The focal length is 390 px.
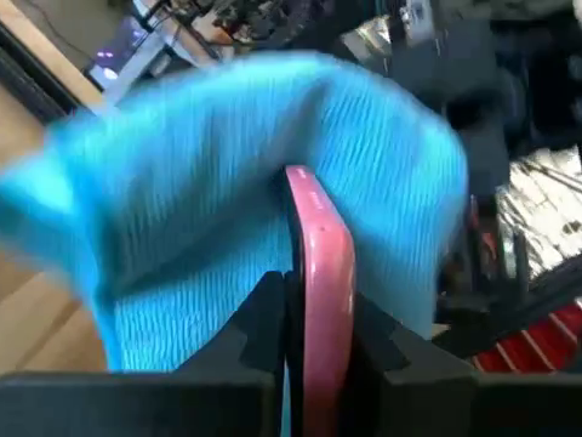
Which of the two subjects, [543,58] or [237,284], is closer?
[237,284]

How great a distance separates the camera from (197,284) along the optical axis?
0.113 meters

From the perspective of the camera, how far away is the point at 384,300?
11.8 centimetres

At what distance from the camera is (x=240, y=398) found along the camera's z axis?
0.120 feet

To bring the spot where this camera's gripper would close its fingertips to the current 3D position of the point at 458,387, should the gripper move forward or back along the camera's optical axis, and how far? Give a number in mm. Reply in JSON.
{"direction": "back", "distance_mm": 69}

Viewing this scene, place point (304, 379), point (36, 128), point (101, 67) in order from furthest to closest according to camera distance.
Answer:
point (101, 67)
point (36, 128)
point (304, 379)

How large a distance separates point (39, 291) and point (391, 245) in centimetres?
29.9

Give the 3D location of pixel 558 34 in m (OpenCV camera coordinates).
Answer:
(0.111, -0.076, 0.172)

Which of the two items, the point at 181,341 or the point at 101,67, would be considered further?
the point at 101,67

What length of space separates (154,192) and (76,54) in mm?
2832

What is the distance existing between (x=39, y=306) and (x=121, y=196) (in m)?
0.260

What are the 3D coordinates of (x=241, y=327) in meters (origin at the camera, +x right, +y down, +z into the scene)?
(-0.009, 0.020, 0.072)

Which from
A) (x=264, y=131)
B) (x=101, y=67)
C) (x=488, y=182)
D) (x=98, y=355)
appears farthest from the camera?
(x=101, y=67)

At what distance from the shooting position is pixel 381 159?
0.116 m

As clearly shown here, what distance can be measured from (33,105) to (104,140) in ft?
1.409

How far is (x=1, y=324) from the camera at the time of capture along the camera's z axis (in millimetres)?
260

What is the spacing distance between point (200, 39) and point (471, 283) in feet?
6.228

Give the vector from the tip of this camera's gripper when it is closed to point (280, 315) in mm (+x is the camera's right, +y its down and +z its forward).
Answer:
(-3, -1, -31)

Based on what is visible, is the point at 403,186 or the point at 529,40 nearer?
the point at 403,186

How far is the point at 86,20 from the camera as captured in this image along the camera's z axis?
2.881 meters

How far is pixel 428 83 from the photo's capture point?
17.4cm

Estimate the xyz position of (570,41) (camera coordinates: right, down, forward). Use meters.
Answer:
(0.115, -0.073, 0.171)

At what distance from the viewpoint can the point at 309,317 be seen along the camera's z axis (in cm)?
7.0

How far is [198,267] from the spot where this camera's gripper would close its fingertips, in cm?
2.9

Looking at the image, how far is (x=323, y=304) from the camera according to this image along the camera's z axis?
0.070 metres

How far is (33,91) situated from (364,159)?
18.04 inches

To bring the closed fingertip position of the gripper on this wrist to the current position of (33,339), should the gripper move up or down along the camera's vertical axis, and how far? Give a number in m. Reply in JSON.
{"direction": "down", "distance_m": 0.069}
